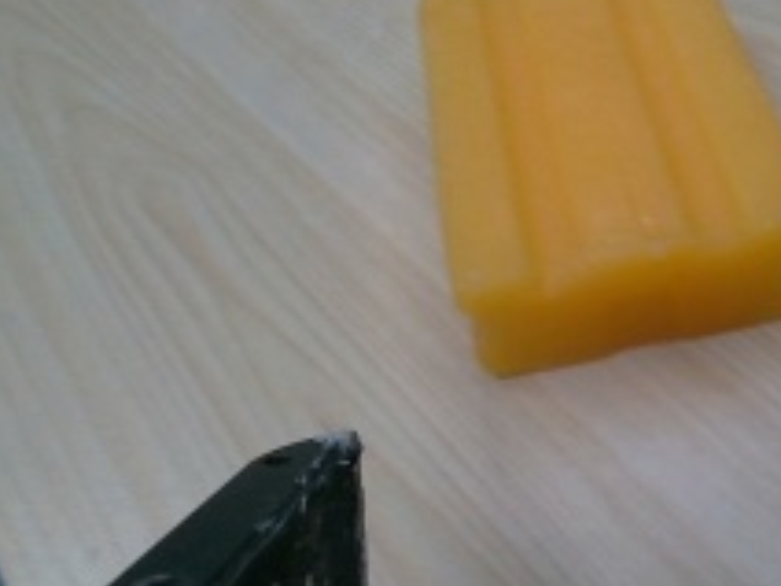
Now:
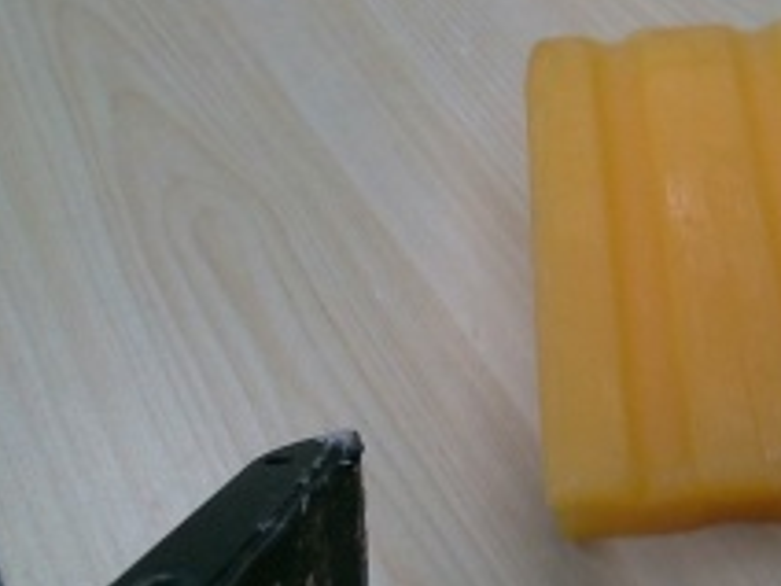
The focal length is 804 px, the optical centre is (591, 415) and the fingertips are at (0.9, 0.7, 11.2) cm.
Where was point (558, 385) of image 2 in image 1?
[456, 210]
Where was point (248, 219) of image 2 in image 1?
[189, 181]
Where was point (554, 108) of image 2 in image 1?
[444, 22]
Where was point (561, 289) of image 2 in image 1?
[454, 142]
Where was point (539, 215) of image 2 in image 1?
[434, 103]
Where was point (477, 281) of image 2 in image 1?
[393, 195]
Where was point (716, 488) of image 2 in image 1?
[605, 268]
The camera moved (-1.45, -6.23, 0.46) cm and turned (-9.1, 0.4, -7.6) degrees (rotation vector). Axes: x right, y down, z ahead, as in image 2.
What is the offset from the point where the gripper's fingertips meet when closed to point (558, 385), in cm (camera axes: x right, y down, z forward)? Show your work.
Match in image 1: (456, 210)
Lens distortion: small
With the camera's turn undone = (456, 210) rotated by (9.1, -0.4, 7.6) degrees = (481, 49)
Shift in y = 49 - 385 = -336 px
Pixels from centre = 49 - 415 = -366 px
Depth = (focal length · move down - pixels from centre · move ahead) / shift = (804 · (-6.23) - (-366) · 0.46) / (-336) = (-5008.92 - (-168.36)) / (-336) = -4840.56 / (-336) = 14.4 cm
Right of the camera = (x - centre x) · depth / focal length = (558 - 591) · 14.4 / 804 = -0.6 cm
Down from the camera = (y - centre y) · depth / focal length = (385 - 415) · 14.4 / 804 = -0.5 cm
From the fingertips = (right, down, depth) - fingertips = (-0.6, -0.5, 14.4) - (0.9, 0.7, 11.2) = (-1.5, -1.2, 3.2) cm
Between the fingers? no
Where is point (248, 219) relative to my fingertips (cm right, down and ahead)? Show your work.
Match in image 1: (189, 181)
Lens distortion: small
With the camera's turn undone = (189, 181) rotated by (9.1, -0.4, 7.6) degrees = (200, -23)
Shift in y = -23 - 219 = -242 px
Pixels from centre = -23 - 415 = -438 px
Depth = (focal length · move down - pixels from centre · move ahead) / shift = (804 · (-6.23) - (-438) · 0.46) / (-242) = (-5008.92 - (-201.48)) / (-242) = -4807.44 / (-242) = 19.9 cm
Right of the camera = (x - centre x) · depth / focal length = (248 - 591) · 19.9 / 804 = -8.5 cm
Down from the camera = (y - centre y) · depth / focal length = (219 - 415) · 19.9 / 804 = -4.9 cm
From the fingertips = (right, down, depth) - fingertips = (-8.5, -4.9, 19.9) - (0.9, 0.7, 11.2) = (-9.4, -5.6, 8.7) cm
Between the fingers? no
